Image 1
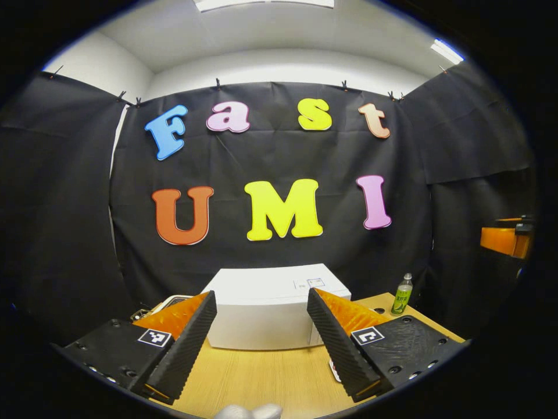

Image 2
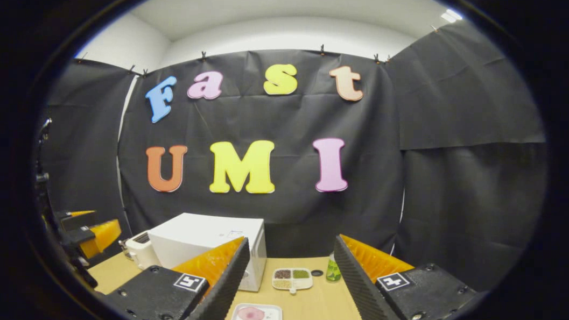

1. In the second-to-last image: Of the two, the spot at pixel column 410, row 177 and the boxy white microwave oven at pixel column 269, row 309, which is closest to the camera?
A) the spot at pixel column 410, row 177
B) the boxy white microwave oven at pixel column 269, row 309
B
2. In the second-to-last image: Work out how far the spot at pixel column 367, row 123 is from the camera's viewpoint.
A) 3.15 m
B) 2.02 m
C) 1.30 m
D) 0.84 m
D
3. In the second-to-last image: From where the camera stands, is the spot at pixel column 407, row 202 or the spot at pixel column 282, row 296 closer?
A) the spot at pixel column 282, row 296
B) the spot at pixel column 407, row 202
A
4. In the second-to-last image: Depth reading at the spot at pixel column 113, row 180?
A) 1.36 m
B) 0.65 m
B
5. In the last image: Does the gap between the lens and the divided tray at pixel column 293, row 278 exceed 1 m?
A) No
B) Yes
A
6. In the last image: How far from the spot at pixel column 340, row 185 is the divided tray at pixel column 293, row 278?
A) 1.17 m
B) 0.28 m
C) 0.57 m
C
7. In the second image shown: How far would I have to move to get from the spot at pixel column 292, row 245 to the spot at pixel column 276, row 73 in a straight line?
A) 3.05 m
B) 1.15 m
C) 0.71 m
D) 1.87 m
B
